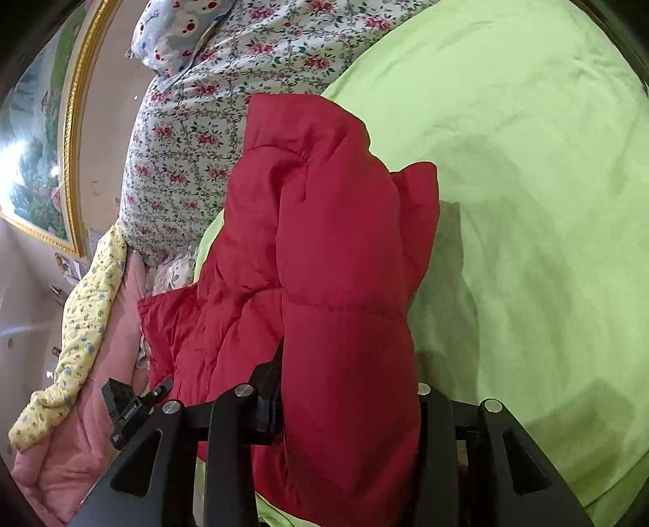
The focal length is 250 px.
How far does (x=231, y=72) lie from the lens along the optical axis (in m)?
0.334

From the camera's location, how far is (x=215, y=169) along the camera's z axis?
1.730 feet

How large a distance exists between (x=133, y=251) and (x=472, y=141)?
103.6 centimetres

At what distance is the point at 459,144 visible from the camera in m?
0.164

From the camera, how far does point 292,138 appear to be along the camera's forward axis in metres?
0.100

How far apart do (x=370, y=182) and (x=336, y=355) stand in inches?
2.42

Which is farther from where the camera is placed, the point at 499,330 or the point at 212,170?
the point at 212,170

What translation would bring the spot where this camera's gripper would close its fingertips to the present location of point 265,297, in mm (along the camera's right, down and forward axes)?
(-43, -23, 31)

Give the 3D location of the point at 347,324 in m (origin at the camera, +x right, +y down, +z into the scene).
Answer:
(0.005, 0.014, 0.073)

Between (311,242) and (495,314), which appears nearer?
(311,242)

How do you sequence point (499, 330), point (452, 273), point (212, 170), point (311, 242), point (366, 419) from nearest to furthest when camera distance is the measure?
point (366, 419)
point (311, 242)
point (499, 330)
point (452, 273)
point (212, 170)

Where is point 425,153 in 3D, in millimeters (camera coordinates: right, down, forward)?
(87, -113, 194)

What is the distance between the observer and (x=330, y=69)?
1.168ft

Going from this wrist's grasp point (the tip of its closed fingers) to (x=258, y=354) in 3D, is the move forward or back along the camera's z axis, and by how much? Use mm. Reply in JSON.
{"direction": "forward", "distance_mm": 23}

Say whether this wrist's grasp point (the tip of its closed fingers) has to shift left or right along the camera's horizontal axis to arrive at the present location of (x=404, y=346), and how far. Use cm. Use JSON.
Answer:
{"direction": "right", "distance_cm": 2.3}

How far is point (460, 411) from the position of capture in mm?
69

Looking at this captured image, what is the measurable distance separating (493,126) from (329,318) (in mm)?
196

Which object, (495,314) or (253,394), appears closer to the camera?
(253,394)

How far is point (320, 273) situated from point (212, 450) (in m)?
0.062

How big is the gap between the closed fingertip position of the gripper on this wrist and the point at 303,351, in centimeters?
5.7

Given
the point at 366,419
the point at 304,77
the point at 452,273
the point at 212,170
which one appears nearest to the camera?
the point at 366,419

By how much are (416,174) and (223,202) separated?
0.607 m

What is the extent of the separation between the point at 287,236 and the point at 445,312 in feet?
0.342

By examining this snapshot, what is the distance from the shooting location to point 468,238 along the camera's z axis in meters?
0.141

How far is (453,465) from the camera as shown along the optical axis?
4.3 centimetres

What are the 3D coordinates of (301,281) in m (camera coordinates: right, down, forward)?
(-0.009, 0.001, 0.083)

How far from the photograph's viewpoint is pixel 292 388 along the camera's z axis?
72 millimetres
